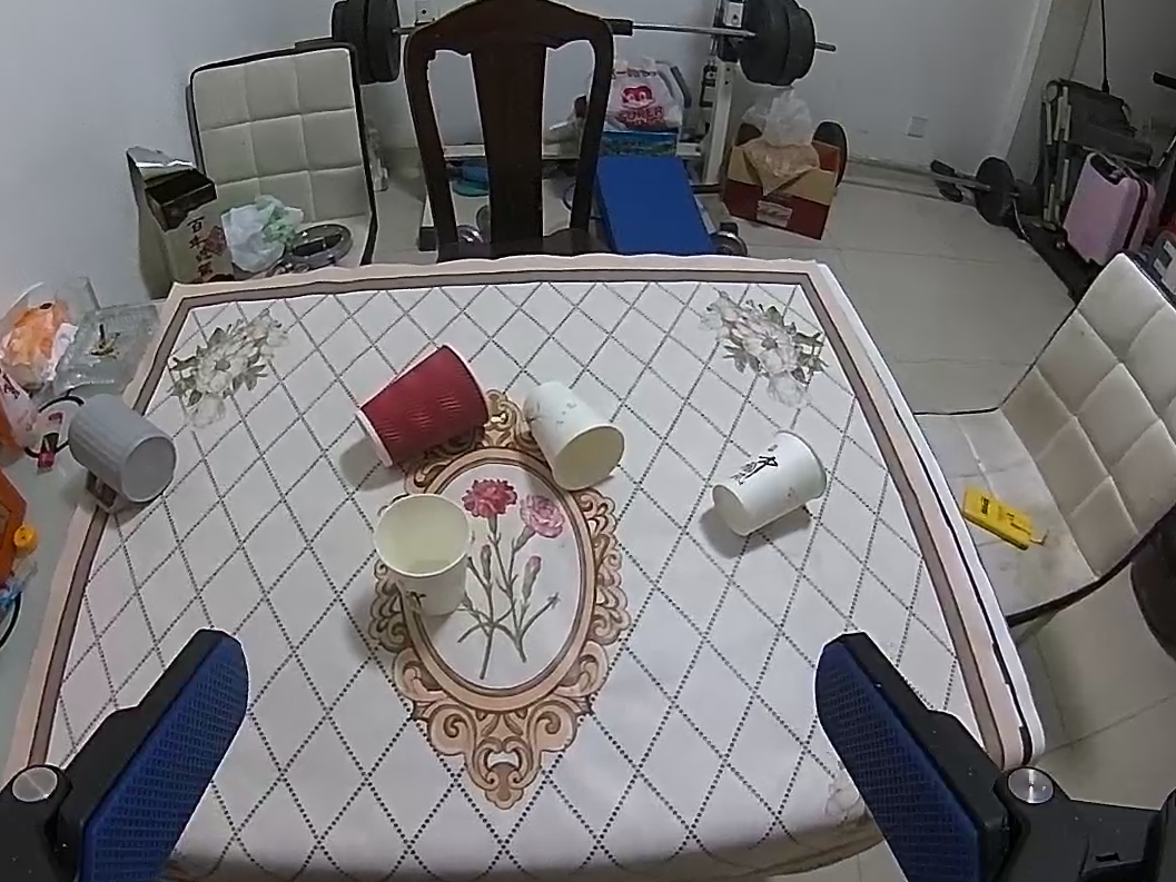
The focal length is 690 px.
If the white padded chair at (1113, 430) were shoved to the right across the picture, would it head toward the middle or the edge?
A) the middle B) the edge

B

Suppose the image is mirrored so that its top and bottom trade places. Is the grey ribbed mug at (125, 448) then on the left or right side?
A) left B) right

A

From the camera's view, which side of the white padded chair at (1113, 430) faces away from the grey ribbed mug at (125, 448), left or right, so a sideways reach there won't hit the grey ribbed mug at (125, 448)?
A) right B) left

A

